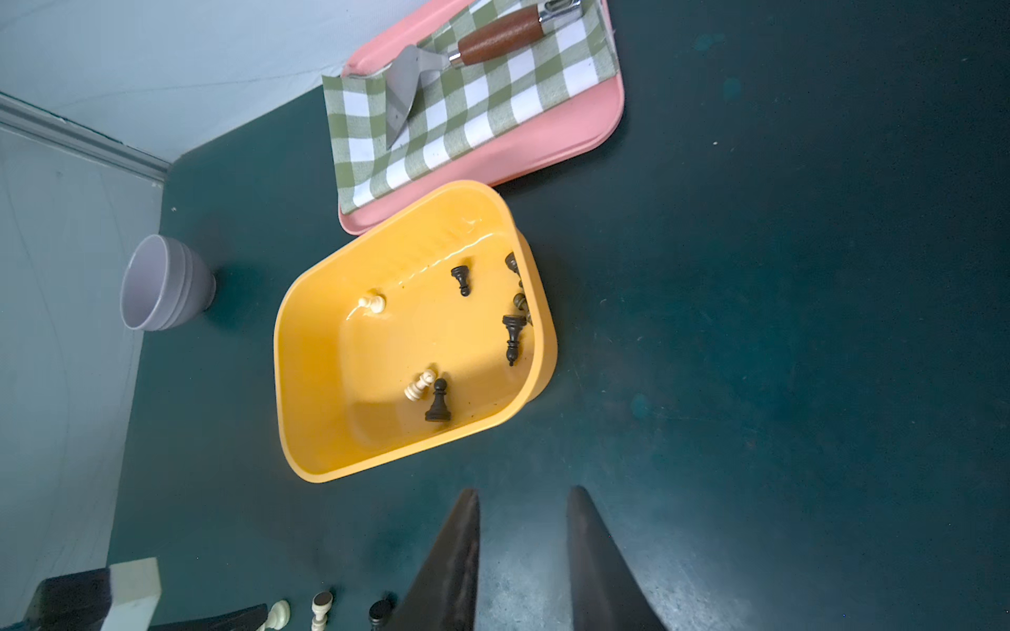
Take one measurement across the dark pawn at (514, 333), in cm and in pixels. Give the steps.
Real size ~ 3.5 cm
Opposite edges: (514, 316), (514, 362)
Size in the image = 362 - 316 = 46 px
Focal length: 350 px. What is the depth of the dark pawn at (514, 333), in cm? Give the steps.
Distance from the camera = focal length * real size / size in the image = 350 * 3.5 / 46 = 26.6 cm
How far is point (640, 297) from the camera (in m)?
0.258
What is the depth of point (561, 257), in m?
0.289
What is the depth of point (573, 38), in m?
0.300
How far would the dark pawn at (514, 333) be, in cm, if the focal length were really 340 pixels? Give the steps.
Distance from the camera = focal length * real size / size in the image = 340 * 3.5 / 46 = 25.9 cm
